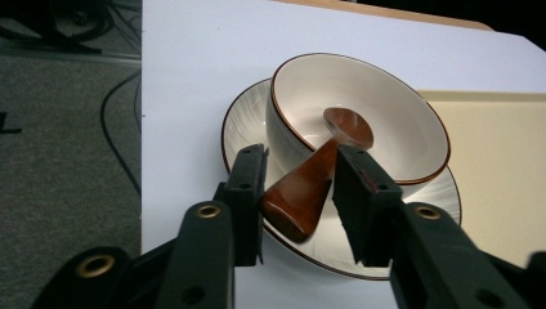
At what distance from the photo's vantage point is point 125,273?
54mm

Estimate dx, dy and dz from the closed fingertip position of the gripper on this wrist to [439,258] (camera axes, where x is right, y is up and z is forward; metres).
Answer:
(0.023, -0.013, -0.059)

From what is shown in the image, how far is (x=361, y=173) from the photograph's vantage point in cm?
8.1

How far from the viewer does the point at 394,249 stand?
0.073 meters

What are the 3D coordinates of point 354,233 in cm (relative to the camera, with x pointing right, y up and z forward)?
(2.4, -2.3, 8.3)

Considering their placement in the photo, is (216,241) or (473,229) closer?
(216,241)

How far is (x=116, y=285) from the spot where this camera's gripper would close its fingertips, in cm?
7.6

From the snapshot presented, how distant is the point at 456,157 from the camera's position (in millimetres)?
343

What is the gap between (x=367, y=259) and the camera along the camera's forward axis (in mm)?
79

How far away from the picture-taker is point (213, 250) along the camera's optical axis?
2.21 inches

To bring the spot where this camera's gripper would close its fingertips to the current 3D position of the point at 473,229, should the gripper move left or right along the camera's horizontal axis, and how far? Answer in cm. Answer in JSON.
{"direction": "right", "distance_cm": 18.6}

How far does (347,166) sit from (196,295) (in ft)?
0.192

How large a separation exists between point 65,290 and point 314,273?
0.169m

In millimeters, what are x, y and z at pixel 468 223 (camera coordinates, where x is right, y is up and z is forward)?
(194, -68, 276)

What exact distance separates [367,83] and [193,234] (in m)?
0.215

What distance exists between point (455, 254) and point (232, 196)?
0.171 feet

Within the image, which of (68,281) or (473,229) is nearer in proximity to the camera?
(68,281)

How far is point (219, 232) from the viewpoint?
0.201 ft

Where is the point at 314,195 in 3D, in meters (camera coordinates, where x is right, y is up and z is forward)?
(0.014, -0.013, 0.092)

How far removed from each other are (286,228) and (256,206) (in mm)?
11

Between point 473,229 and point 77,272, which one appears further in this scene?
point 473,229

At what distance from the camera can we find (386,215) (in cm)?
7.3

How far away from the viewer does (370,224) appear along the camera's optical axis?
74 mm
